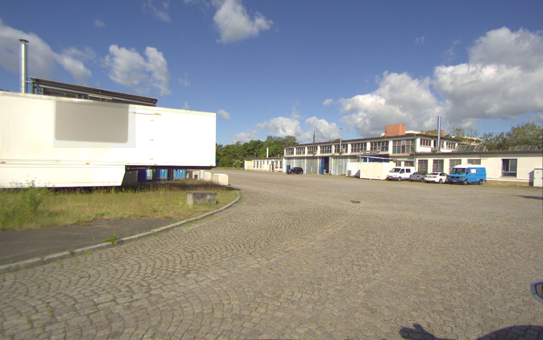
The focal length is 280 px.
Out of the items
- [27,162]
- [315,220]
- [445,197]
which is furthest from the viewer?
[445,197]

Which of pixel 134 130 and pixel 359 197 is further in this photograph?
pixel 359 197

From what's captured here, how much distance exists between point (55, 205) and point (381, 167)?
4196 cm

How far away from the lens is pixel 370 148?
53.9 meters

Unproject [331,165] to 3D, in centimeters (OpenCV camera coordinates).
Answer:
(1312, -155, 6337)

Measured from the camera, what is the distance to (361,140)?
2198 inches

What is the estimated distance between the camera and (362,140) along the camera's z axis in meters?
55.8

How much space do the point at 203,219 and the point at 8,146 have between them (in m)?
7.94

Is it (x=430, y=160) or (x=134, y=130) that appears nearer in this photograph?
(x=134, y=130)

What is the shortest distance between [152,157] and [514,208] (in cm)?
1540

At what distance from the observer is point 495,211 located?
34.1 ft

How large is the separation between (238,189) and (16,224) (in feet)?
36.4

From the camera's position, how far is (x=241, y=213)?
897cm

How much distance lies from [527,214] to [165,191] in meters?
13.9

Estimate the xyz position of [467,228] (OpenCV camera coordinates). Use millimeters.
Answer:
(5128, 1424, 7363)

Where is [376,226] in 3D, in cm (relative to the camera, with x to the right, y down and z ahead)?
(276, 140, 746)

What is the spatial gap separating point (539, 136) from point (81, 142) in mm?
92506

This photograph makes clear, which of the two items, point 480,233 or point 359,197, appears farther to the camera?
point 359,197

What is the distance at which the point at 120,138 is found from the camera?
37.7 feet

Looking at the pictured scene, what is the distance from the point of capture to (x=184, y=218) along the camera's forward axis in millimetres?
7418

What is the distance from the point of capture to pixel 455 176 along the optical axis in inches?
1345

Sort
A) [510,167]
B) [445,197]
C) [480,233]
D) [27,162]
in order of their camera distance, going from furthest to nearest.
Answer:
[510,167] → [445,197] → [27,162] → [480,233]

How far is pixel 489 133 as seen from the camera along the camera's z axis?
3109 inches
